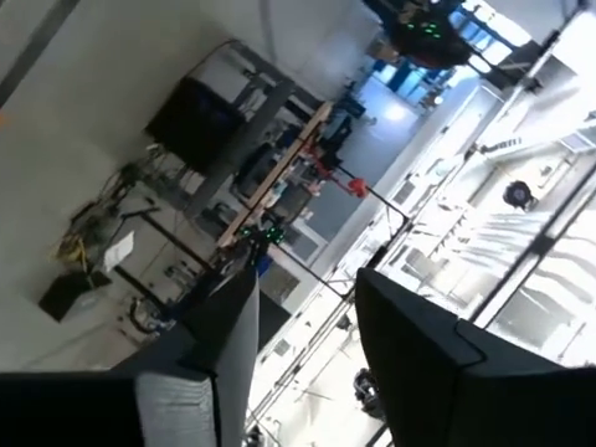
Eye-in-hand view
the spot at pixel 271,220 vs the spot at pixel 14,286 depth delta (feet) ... 3.1
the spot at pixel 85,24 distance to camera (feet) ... 5.1
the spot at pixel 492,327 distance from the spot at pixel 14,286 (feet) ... 9.9
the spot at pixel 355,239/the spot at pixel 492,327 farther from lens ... spot at pixel 355,239
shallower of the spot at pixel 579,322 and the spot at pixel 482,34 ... spot at pixel 579,322
